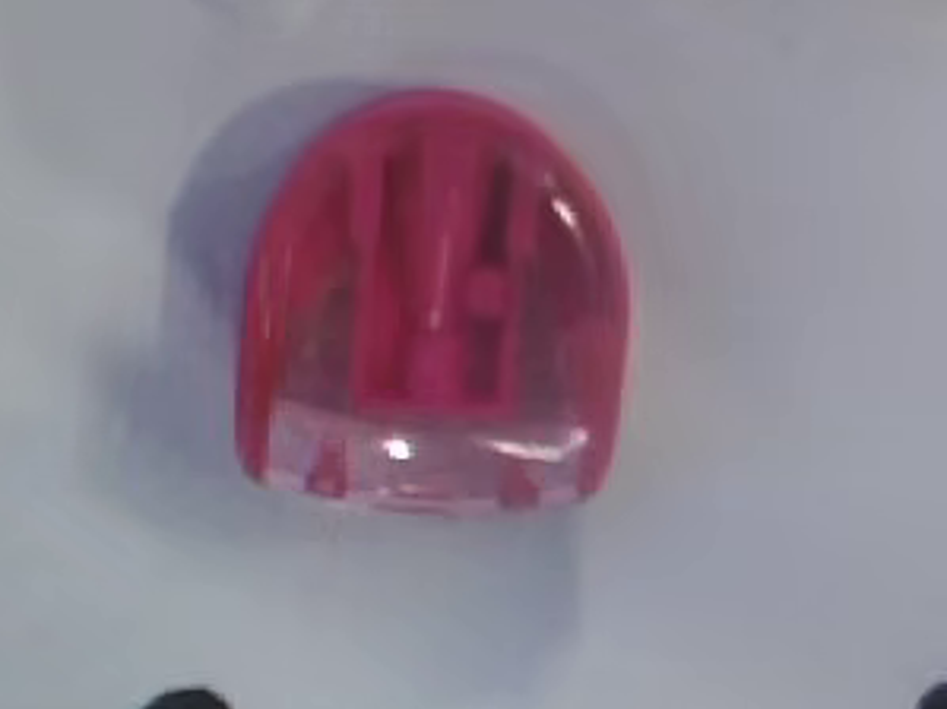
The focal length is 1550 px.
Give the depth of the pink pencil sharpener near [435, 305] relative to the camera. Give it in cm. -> 14.3 cm
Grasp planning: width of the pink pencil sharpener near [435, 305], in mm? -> 35 mm
